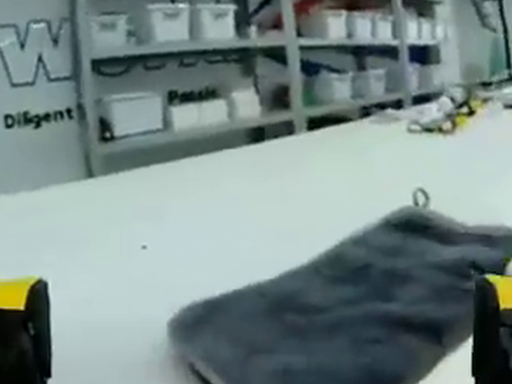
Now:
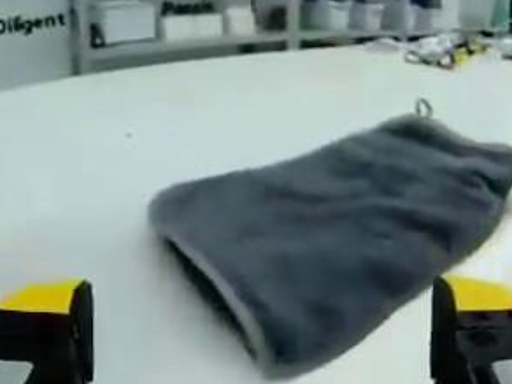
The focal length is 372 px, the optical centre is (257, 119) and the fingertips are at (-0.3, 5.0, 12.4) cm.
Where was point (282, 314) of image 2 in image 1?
out of view
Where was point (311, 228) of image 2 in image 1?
[313, 340]
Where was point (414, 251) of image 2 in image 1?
[408, 353]
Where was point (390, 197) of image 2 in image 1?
[386, 301]
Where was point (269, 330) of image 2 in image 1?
out of view
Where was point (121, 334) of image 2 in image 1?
out of view
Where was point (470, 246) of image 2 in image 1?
[462, 336]
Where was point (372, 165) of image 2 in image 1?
[370, 268]
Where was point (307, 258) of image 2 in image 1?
[310, 370]
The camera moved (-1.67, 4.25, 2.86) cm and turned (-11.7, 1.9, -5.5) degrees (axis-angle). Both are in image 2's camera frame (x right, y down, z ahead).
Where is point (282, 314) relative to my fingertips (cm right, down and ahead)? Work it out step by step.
In image 1: out of view, so can't triangulate
Estimated depth ~ 16.7 cm
Right of the camera ~ 1.3 cm
Down from the camera ~ 9.7 cm
Offset = (right, down, depth) - fingertips = (1.3, 9.7, 16.7) - (-0.3, 5.0, 12.4) = (1.6, 4.7, 4.3) cm
Between the fingers? no
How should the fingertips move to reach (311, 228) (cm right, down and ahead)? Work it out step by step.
In image 1: (313, 340)
Lens distortion: too large to triangulate
Estimated depth ~ 24.3 cm
Right of the camera ~ 3.7 cm
Down from the camera ~ 7.4 cm
Offset = (right, down, depth) - fingertips = (3.7, 7.4, 24.3) - (-0.3, 5.0, 12.4) = (4.0, 2.4, 11.9) cm
Between the fingers? no
